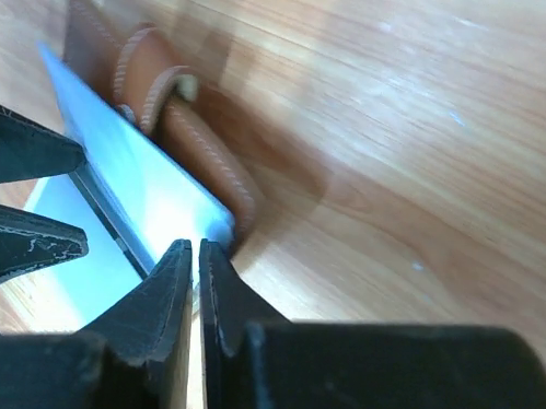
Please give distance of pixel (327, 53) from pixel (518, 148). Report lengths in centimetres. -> roughly 5.1 centimeters
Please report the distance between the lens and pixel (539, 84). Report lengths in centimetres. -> roughly 10.7 centimeters
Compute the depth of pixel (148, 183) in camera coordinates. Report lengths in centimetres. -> roughly 15.8 centimeters
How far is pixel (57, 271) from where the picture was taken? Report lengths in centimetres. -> roughly 25.5 centimeters
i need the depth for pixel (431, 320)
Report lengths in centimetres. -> roughly 13.6 centimeters
